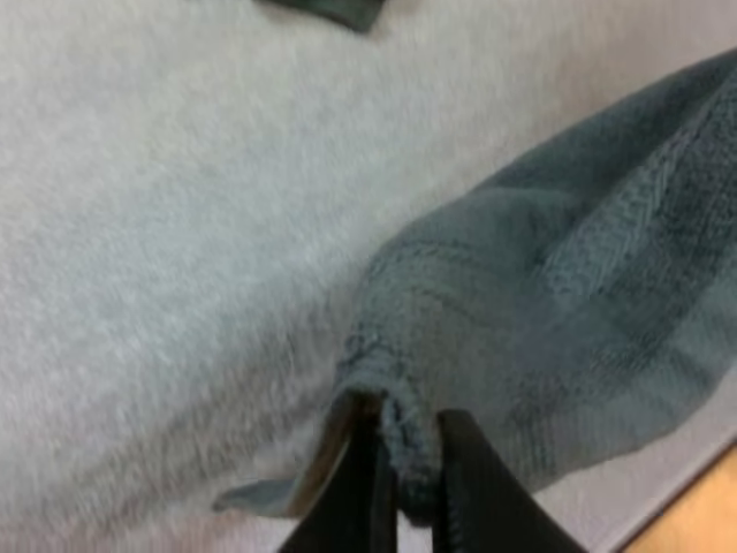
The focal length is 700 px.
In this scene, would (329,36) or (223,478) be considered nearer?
(223,478)

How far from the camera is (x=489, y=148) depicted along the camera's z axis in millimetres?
475

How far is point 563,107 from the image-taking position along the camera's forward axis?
496mm

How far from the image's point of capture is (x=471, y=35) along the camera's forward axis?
0.503 metres

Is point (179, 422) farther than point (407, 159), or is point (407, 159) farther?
point (407, 159)

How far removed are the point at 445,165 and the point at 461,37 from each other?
10.5cm

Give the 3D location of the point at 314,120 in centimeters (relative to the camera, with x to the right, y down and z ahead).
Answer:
(-4.5, -11.1, 46.0)

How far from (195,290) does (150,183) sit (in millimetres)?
74

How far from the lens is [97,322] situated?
396 mm

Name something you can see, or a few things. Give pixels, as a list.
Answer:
- towel (553,301)

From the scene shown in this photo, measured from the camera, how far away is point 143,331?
0.398 meters

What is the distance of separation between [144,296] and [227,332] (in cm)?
5.1

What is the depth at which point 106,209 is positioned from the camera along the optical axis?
0.417 m

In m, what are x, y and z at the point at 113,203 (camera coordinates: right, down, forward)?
(-0.161, -0.051, 0.419)

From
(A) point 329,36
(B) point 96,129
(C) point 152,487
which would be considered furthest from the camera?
(A) point 329,36

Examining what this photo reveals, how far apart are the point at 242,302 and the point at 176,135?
4.59 inches

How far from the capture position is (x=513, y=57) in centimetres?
50.3

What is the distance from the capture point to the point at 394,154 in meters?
0.461
